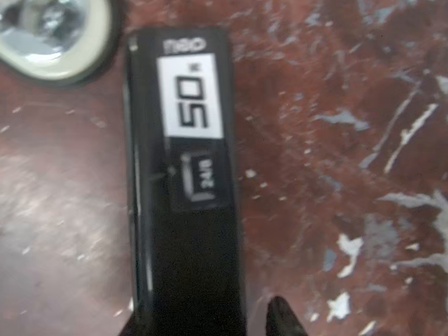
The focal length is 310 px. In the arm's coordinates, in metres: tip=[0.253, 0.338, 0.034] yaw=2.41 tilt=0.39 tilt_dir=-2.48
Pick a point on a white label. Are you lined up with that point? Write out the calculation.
White label: at (188, 73)
Where the gripper would land: (205, 310)
Error right in the picture ≈ -0.005 m
Error up in the picture ≈ 0.067 m
Picture right, in the arm's axes = (cos(yaw), sin(yaw)) = (cos(2.41), sin(2.41)) = (-0.744, 0.668)
Picture up, in the arm's axes = (-sin(yaw), cos(yaw)) = (-0.668, -0.744)
Move = error right · picture right + error up · picture up = -0.005 · (-0.744, 0.668) + 0.067 · (-0.668, -0.744) = (-0.041, -0.053) m
Target = tip + move = (0.253, 0.338) + (-0.041, -0.053) = (0.212, 0.285) m
Length of the move = √((-0.041)² + (-0.053)²) = 0.067 m
Lined up (within 0.02 m)? 0.067 ≥ 0.02, so no
